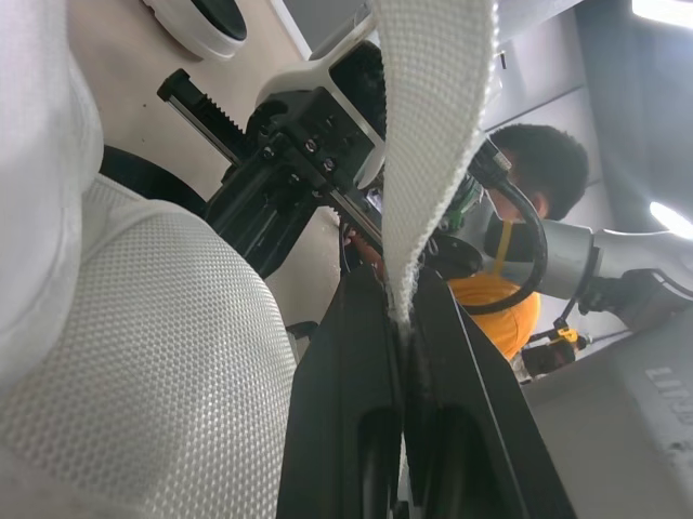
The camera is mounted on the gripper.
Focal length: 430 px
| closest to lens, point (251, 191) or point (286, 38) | point (251, 191) |
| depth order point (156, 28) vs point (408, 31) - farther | point (156, 28) |
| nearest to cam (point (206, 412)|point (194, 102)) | point (206, 412) |
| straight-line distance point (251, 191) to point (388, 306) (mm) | 104 |
